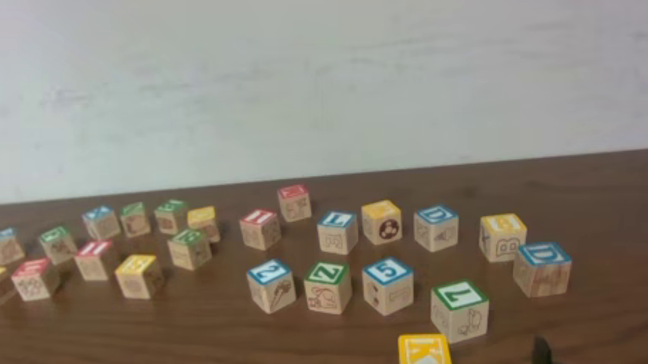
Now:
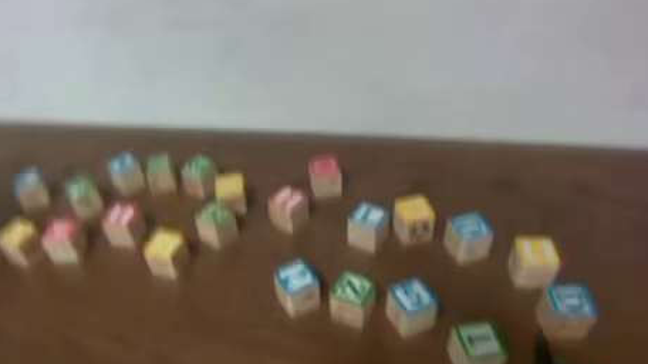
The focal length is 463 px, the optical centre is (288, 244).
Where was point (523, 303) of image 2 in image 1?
[500, 274]
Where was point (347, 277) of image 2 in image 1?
[319, 265]
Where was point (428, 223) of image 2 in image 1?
[396, 220]
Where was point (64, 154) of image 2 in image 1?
[42, 218]
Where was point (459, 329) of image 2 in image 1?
[437, 290]
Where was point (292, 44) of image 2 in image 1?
[252, 93]
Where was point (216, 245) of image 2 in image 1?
[190, 265]
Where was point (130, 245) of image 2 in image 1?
[103, 277]
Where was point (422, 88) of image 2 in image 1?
[375, 120]
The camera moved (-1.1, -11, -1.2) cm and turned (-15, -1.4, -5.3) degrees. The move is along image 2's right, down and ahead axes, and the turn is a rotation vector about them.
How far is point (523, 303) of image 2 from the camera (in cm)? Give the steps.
Same point in image 1: (500, 274)
Lens distortion: small
Without the rotation = (500, 274) rotated by (15, 1.4, 5.3) degrees = (518, 172)
Shift in y = 172 - 303 = -131 px
Pixels from centre = 172 - 244 = -72 px
Depth = (focal length * move down - pixels from centre * move ahead) / shift = (463 * (-11) - (-72) * (-1.2)) / (-131) = (-5093 - 86.4) / (-131) = -5179.4 / (-131) = 39.5 cm
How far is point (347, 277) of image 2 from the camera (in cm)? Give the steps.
Same point in image 1: (319, 265)
Lens distortion: small
Without the rotation = (319, 265) rotated by (15, 1.4, 5.3) degrees = (335, 146)
Shift in y = 146 - 277 = -131 px
Pixels from centre = 146 - 244 = -98 px
Depth = (focal length * move down - pixels from centre * move ahead) / shift = (463 * (-11) - (-98) * (-1.2)) / (-131) = (-5093 - 117.6) / (-131) = -5210.6 / (-131) = 39.8 cm
